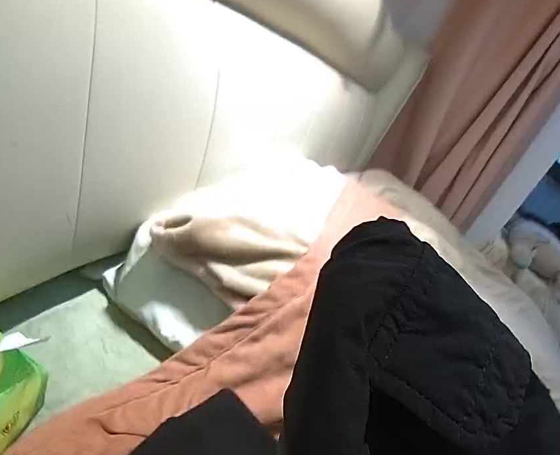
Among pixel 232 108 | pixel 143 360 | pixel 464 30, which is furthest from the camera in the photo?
pixel 464 30

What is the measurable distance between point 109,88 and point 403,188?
1.12 metres

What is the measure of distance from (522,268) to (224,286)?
4.512ft

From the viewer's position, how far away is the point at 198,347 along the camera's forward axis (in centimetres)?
41.8

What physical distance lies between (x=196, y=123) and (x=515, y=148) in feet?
4.08

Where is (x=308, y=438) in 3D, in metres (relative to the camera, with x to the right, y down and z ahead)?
(0.006, 0.049, 0.085)

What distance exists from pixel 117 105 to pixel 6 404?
0.964 ft

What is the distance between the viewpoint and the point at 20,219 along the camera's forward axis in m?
0.33

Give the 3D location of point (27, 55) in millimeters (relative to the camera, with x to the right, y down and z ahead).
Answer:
(-199, -150, 258)

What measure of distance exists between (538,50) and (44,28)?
1500mm

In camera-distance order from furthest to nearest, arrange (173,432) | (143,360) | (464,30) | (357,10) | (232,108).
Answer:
1. (464,30)
2. (357,10)
3. (232,108)
4. (143,360)
5. (173,432)

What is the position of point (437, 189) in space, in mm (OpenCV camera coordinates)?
(573, -159, 1427)

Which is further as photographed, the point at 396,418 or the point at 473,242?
the point at 473,242

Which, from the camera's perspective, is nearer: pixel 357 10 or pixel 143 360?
pixel 143 360

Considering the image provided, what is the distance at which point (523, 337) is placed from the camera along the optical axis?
3.179 feet

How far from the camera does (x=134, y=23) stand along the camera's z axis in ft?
1.12

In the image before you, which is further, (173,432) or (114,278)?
(114,278)

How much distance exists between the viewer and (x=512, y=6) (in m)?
1.16

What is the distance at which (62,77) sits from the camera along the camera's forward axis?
0.30m

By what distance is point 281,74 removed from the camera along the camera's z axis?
0.67 metres

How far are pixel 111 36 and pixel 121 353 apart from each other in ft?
1.13

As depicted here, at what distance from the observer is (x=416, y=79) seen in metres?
1.37

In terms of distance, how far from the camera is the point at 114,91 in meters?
0.36
